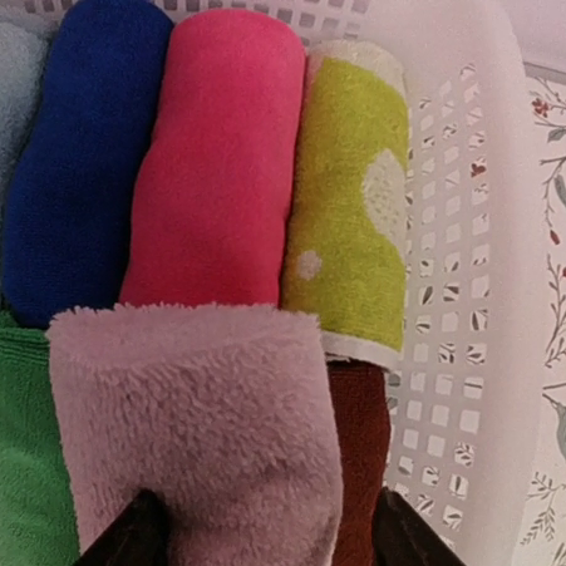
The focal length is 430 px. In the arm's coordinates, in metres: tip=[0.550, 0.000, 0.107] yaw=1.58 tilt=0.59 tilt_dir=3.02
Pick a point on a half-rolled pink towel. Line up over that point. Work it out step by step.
Half-rolled pink towel: pixel (200, 407)
Going straight down, the gripper lands at: (269, 512)
Error right in the image ≈ -0.014 m
Error up in the image ≈ 0.029 m
Image right, in the arm's axes = (cos(yaw), sin(yaw)) = (cos(1.58), sin(1.58)) = (-0.009, 1.000)
Image up, in the arm's axes = (-sin(yaw), cos(yaw)) = (-1.000, -0.009)
Move = error right × image right + error up × image up = -0.014 × (-0.009, 1.000) + 0.029 × (-1.000, -0.009) = (-0.029, -0.014) m
Goal = tip + move = (0.550, 0.000) + (-0.029, -0.014) = (0.521, -0.014) m
Length of the move = √((-0.029)² + (-0.014)²) = 0.032 m
Lined up before the move (within 0.02 m)? 0.032 ≥ 0.02, so no
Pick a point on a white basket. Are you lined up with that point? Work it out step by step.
White basket: pixel (464, 395)
Going straight down, the gripper lands at: (269, 512)
Error right in the image ≈ 0.063 m
Error up in the image ≈ 0.023 m
Image right, in the arm's axes = (cos(yaw), sin(yaw)) = (cos(1.58), sin(1.58)) = (-0.009, 1.000)
Image up, in the arm's axes = (-sin(yaw), cos(yaw)) = (-1.000, -0.009)
Move = error right × image right + error up × image up = 0.063 × (-0.009, 1.000) + 0.023 × (-1.000, -0.009) = (-0.024, 0.063) m
Goal = tip + move = (0.550, 0.000) + (-0.024, 0.063) = (0.526, 0.063) m
Length of the move = √((-0.024)² + 0.063²) = 0.067 m
Lined up (within 0.02 m)? 0.067 ≥ 0.02, so no
